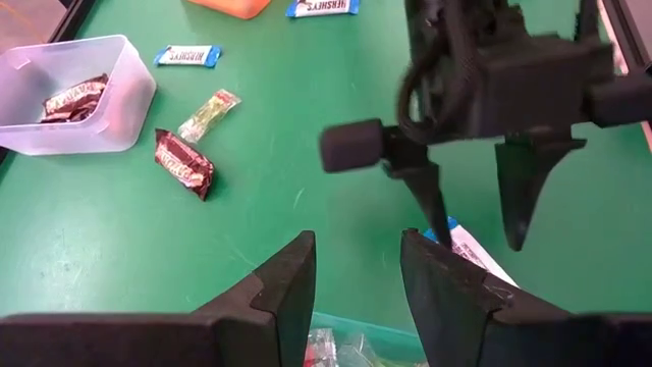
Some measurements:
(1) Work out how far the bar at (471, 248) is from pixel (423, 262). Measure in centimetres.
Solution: About 20.0cm
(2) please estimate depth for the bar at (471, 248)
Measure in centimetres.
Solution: About 26.2cm
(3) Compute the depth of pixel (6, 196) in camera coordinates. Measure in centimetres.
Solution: About 39.2cm
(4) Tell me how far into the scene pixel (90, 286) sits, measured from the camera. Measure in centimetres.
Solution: About 32.1cm
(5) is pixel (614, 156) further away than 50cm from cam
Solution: Nope
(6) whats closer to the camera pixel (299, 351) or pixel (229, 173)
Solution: Pixel (299, 351)
